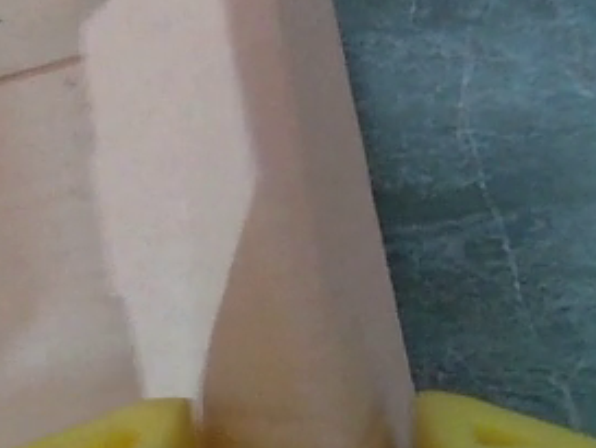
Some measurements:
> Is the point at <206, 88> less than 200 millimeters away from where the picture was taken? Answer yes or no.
Yes.
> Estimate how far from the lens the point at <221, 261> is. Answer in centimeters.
Approx. 9 centimeters.
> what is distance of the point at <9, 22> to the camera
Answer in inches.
Approx. 5 inches.
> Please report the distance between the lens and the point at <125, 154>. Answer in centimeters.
Approx. 12 centimeters.
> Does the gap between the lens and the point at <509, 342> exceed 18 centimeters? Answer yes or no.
No.
